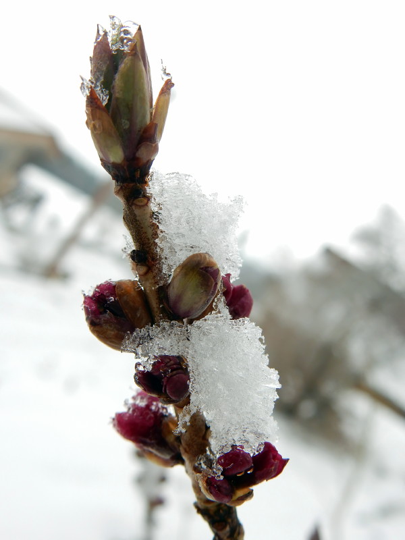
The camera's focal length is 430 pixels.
How far away does the cluster of buds seen at (x=152, y=298) sit from the point where this was shot in centimeters? Roughly is fine. Write numbers in words. Five centimetres.
Give me the depth of the green bud seen at (x=130, y=102). Answer in centimeters. Roughly is fine. Write numbers in words. Four centimetres.
For this image, determine the depth of the magenta bud seen at (x=116, y=311). Answer in centimeters. Roughly is fine. Write numbers in words. Five centimetres.
What's the distance to the point at (x=212, y=327) from the camera position in centimeters? Roughly is fine. Write numbers in words. Five centimetres.
What distance is there between the cluster of buds seen at (x=152, y=298) and the green bud seen at (x=130, y=102) in centimeters? Roughly is fine. Write numbers in words. Two centimetres.
The point at (x=133, y=119) — depth in centimeters? Roughly is fine. Write numbers in words. Four centimetres.
Calculate the distance from the point at (x=133, y=119) to the magenta bud seen at (x=116, y=311). Answer in centimeters. Roughly is fine. Write numbers in words. Two centimetres.
Find the distance between the point at (x=103, y=80) and the camera. Answer in centimeters. Roughly is fine. Write numbers in words. Four centimetres.
